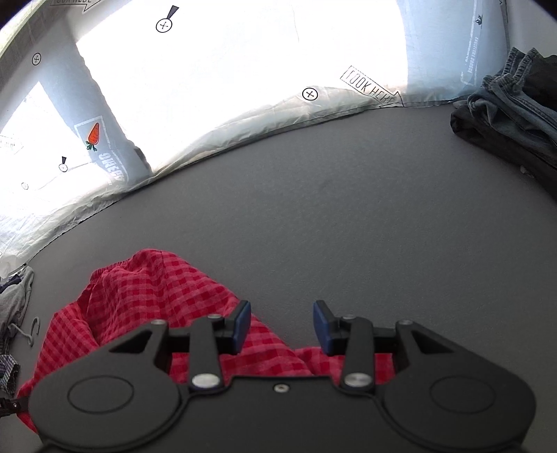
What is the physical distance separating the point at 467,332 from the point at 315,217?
21.3 cm

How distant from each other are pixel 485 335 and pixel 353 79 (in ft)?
1.577

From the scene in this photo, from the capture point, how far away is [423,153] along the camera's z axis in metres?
0.333

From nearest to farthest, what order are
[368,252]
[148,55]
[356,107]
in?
[368,252] → [148,55] → [356,107]

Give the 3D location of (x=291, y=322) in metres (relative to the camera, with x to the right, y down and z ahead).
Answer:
(0.007, 0.075, 0.235)

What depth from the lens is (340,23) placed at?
329 millimetres

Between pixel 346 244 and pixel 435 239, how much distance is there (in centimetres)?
9.9

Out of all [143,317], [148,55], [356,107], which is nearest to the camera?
[143,317]

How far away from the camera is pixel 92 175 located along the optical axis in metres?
0.479

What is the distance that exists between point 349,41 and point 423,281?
0.427 m

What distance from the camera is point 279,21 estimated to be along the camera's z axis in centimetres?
31.7

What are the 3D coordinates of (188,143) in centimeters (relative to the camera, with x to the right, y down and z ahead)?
(-19.4, -19.7, 47.2)

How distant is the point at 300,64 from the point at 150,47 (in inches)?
10.76

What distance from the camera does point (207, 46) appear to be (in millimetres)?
330

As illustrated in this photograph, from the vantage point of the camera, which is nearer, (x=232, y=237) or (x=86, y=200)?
(x=232, y=237)

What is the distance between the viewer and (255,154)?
446mm

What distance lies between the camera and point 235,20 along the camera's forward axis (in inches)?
11.88

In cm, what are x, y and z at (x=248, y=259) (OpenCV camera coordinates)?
(-4.2, 2.0, 29.9)

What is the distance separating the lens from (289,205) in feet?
1.101

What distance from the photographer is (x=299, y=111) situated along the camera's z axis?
0.457 meters

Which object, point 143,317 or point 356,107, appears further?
point 356,107

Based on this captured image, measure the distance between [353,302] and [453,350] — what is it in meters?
0.169

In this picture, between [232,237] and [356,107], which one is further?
[356,107]
